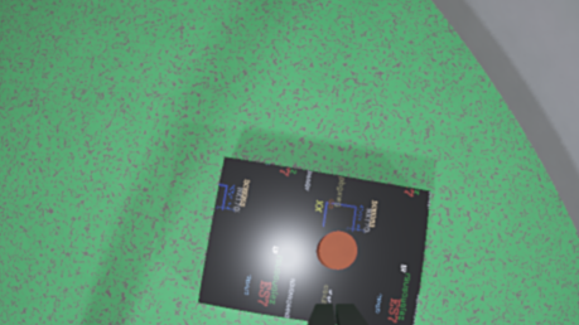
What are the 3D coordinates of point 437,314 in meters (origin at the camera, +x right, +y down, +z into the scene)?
(0.168, 0.171, 0.409)

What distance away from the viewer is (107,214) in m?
0.421

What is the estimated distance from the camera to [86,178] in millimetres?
430

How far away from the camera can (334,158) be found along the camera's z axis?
17.68 inches

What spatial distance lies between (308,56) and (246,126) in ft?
0.389

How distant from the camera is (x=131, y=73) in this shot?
46.5 centimetres

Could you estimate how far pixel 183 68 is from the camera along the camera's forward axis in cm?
46.9

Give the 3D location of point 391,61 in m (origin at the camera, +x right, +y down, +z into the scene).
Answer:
(0.129, -0.129, 0.484)

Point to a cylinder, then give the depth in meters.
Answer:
[337, 250], 0.362 meters

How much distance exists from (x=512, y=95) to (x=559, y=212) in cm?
33.3

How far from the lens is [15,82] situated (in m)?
0.458

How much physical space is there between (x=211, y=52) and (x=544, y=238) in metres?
0.486

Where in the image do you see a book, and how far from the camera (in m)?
[286,236], 0.390 m

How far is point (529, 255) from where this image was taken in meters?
0.430

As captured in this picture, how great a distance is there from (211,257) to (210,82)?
8.21 inches

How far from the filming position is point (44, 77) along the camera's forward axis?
46.1 cm
